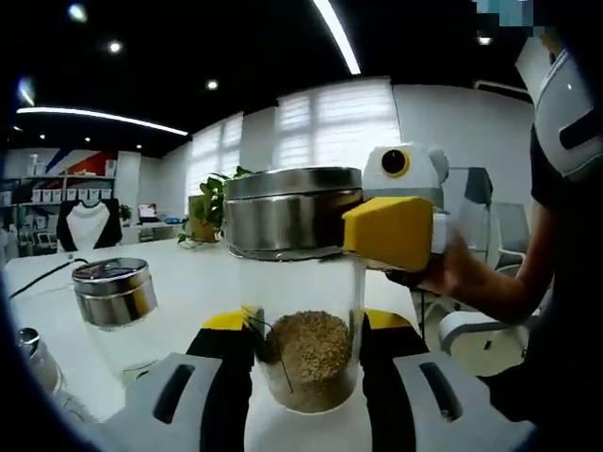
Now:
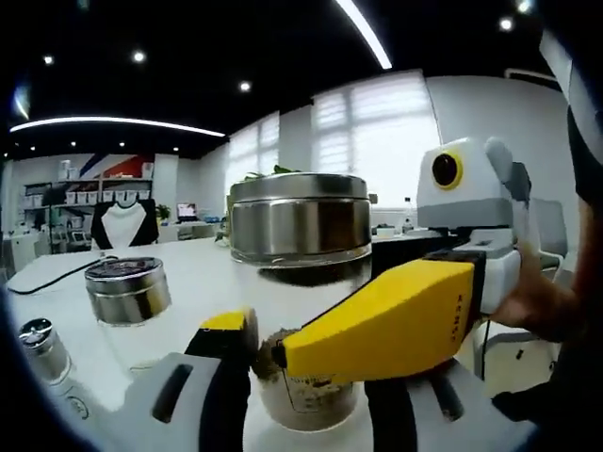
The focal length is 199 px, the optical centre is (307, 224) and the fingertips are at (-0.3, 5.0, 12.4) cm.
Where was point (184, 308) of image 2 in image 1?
[169, 308]
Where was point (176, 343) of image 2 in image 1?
[167, 343]
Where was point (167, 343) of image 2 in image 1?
[158, 343]
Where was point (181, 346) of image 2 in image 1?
[174, 346]
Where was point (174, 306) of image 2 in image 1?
[160, 306]
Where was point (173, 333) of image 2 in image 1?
[163, 334]
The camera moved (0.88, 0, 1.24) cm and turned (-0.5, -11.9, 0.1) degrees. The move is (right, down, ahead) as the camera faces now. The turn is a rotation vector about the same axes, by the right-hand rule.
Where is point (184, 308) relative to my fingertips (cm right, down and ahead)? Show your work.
Match in image 1: (169, 308)
Lens distortion: too large to triangulate
Estimated depth ≈ 25.4 cm
Right of the camera ≈ -20.0 cm
Down from the camera ≈ 13.6 cm
From the fingertips = (right, down, depth) - fingertips = (-20.0, 13.6, 25.4) - (-0.3, 5.0, 12.4) = (-19.7, 8.6, 13.0) cm
Would the fingertips close on that exact spot? no
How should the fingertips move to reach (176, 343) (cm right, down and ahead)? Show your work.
Match in image 1: (167, 343)
Lens distortion: too large to triangulate
Estimated depth ≈ 16.5 cm
Right of the camera ≈ -15.6 cm
Down from the camera ≈ 14.1 cm
From the fingertips = (right, down, depth) - fingertips = (-15.6, 14.1, 16.5) - (-0.3, 5.0, 12.4) = (-15.3, 9.1, 4.1) cm
Would the fingertips close on that exact spot? no
